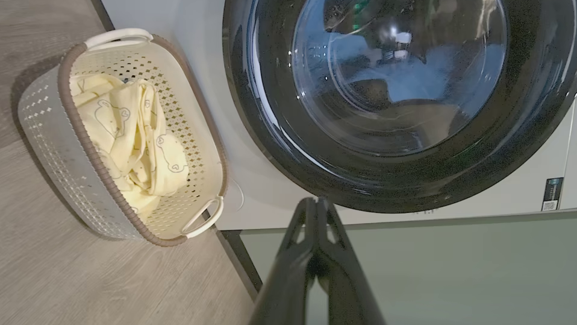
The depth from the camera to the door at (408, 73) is 43.2 centimeters.
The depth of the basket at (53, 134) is 37.9 centimeters.
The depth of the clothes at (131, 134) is 44.6 centimeters.
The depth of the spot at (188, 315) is 65.1 centimeters.
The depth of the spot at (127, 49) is 45.2 centimeters.
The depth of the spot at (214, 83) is 53.1 centimeters.
